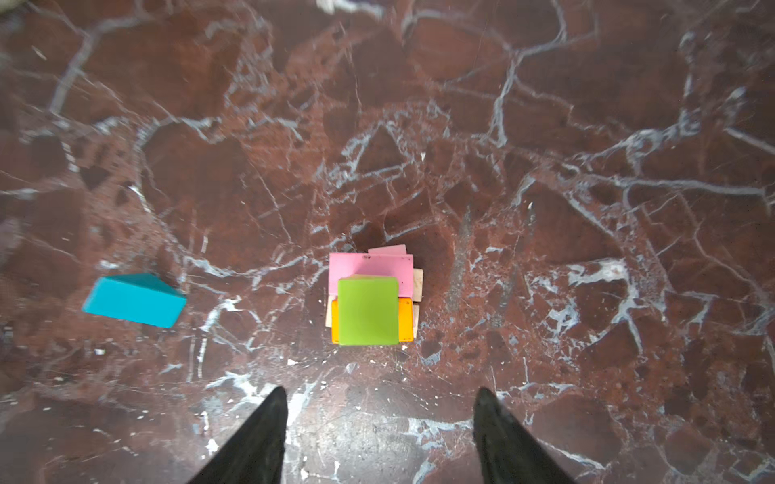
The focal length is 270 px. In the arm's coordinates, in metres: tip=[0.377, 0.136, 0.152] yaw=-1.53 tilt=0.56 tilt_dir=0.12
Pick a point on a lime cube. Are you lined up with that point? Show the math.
Lime cube: at (368, 311)
Going straight down, the gripper lands at: (383, 321)
Error right in the image: about -0.006 m
Error up in the image: about 0.021 m
Image right, in the arm's axes = (cos(yaw), sin(yaw)) = (cos(-1.53), sin(-1.53)) = (0.041, -0.999)
Image up, in the arm's axes = (-sin(yaw), cos(yaw)) = (0.999, 0.041)
Move = error right * image right + error up * image up = -0.006 * (0.041, -0.999) + 0.021 * (0.999, 0.041) = (0.021, 0.007) m
Goal = tip + move = (0.377, 0.136) + (0.021, 0.007) = (0.398, 0.143) m
Length of the move = sqrt(0.021^2 + 0.007^2) = 0.022 m
Lined up (within 0.02 m)? 0.022 >= 0.02, so no
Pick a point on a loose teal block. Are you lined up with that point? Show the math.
Loose teal block: at (134, 299)
Going straight down, the gripper lands at: (383, 321)
Error right in the image: about -0.200 m
Error up in the image: about 0.021 m
Image right, in the arm's axes = (cos(yaw), sin(yaw)) = (cos(-1.53), sin(-1.53)) = (0.041, -0.999)
Image up, in the arm's axes = (-sin(yaw), cos(yaw)) = (0.999, 0.041)
Move = error right * image right + error up * image up = -0.200 * (0.041, -0.999) + 0.021 * (0.999, 0.041) = (0.013, 0.201) m
Goal = tip + move = (0.377, 0.136) + (0.013, 0.201) = (0.390, 0.337) m
Length of the move = sqrt(0.013^2 + 0.201^2) = 0.201 m
Lined up (within 0.02 m)? 0.201 >= 0.02, so no
